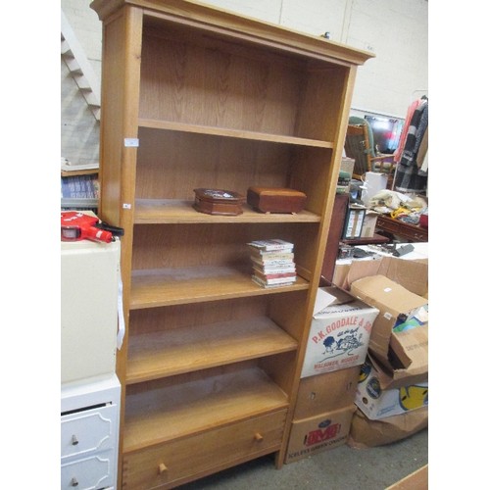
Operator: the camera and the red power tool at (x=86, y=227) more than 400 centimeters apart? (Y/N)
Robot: N
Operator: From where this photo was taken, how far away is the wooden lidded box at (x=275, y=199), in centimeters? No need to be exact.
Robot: ~244 centimeters
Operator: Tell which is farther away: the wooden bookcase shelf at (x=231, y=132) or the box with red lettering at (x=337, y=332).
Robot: the box with red lettering
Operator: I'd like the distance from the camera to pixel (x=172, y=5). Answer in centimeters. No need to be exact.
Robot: ~197 centimeters
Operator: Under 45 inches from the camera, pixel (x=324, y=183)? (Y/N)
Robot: N
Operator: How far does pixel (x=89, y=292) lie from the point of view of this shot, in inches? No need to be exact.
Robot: ~81 inches
